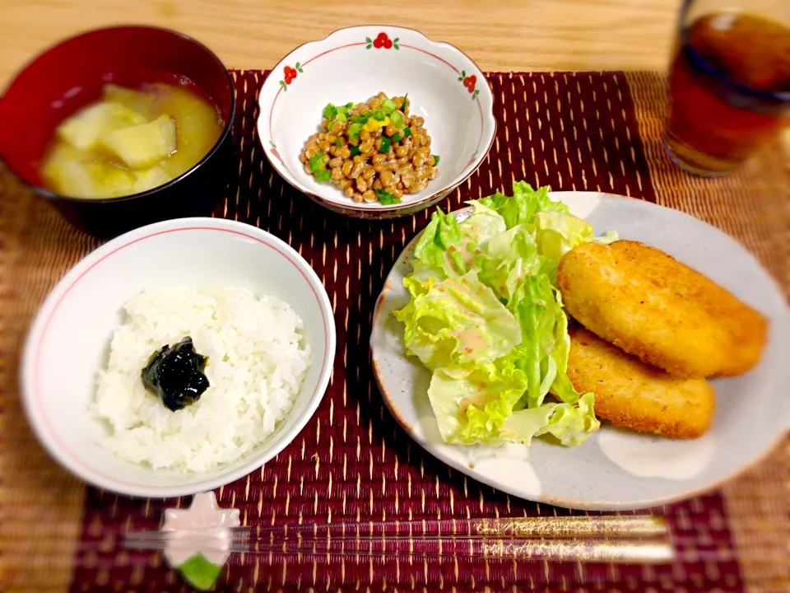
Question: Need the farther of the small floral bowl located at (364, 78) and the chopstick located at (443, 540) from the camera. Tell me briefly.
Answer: the small floral bowl

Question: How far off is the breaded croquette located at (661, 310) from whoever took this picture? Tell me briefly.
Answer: That's 32.2 centimetres.

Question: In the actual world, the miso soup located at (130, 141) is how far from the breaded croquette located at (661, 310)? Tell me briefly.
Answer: It's about 25.4 centimetres.

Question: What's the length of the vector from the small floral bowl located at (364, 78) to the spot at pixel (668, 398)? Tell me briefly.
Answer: Straight line: 23.9 centimetres.

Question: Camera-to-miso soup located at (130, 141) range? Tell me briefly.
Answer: Around 34.9 centimetres.

